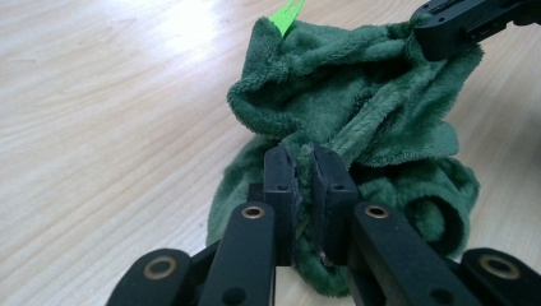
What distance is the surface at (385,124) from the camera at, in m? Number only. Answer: 0.134
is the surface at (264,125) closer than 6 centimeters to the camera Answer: no
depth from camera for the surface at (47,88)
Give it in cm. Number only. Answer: 23.1
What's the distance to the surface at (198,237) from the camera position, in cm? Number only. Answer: 18.2
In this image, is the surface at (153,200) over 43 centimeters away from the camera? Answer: no
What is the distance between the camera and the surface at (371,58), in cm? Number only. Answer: 13.3
